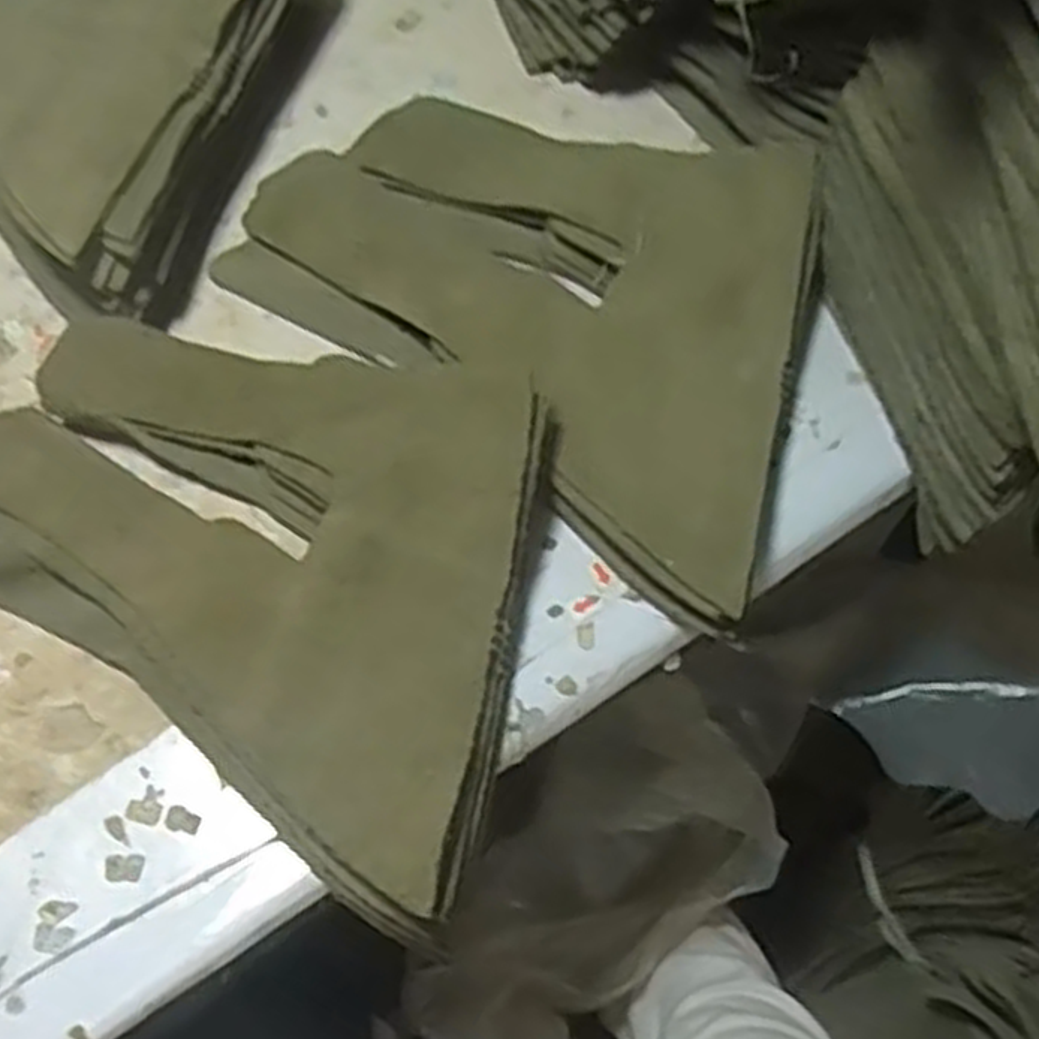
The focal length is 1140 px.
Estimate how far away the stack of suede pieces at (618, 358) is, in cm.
36.4
